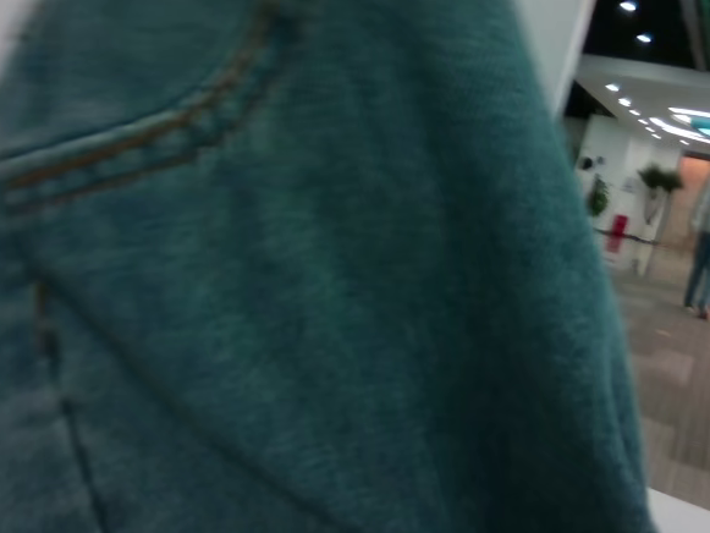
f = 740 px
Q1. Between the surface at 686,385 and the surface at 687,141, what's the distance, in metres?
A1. 2.75

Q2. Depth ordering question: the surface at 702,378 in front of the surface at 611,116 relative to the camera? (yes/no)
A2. yes

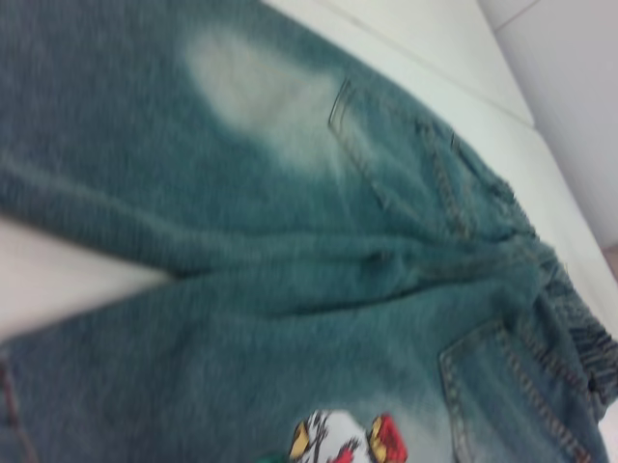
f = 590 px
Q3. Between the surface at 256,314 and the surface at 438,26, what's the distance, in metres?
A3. 0.57

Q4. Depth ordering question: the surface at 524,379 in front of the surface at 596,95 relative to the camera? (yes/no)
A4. yes

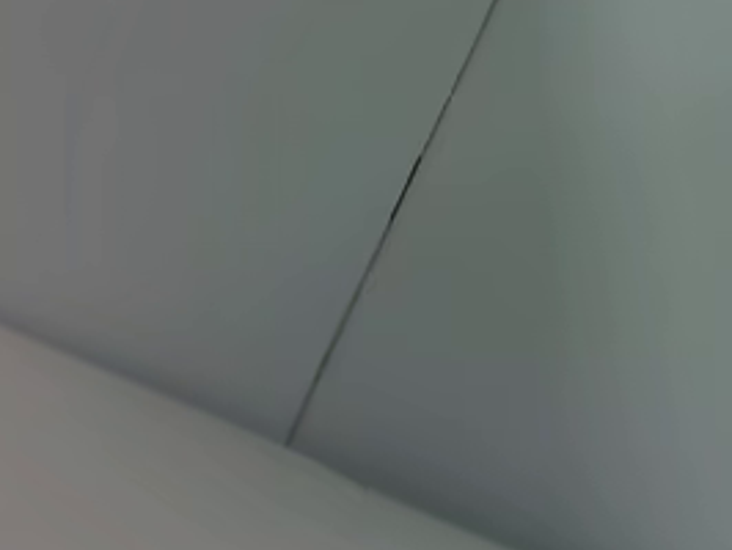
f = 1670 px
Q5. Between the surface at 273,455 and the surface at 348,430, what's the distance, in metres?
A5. 0.06

